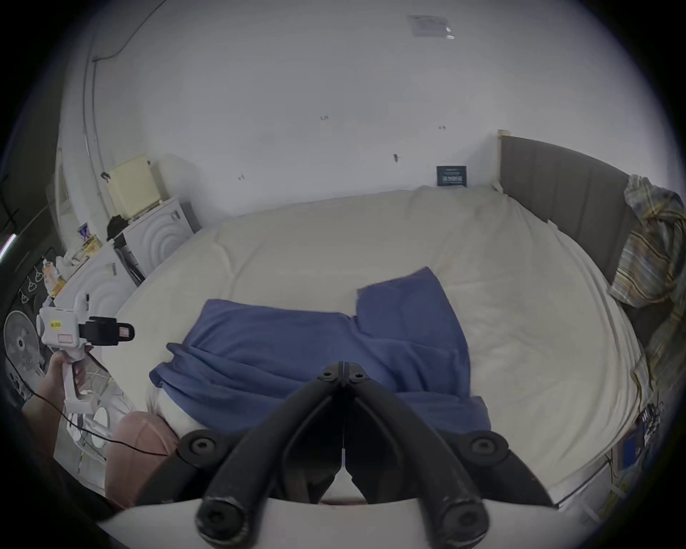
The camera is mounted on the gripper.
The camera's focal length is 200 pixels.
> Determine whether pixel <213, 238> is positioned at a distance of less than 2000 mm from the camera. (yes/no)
Yes
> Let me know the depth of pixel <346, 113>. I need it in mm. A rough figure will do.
Approx. 840 mm
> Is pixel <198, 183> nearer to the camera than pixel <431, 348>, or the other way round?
Pixel <431, 348>
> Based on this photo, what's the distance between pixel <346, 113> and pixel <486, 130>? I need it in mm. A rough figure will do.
Approx. 760 mm
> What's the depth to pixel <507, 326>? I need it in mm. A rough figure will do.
Approx. 284 mm
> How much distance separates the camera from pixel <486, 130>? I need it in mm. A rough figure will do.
Approx. 720 mm
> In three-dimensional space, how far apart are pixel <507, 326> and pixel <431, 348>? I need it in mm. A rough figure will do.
Approx. 161 mm
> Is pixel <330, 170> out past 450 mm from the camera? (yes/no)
Yes
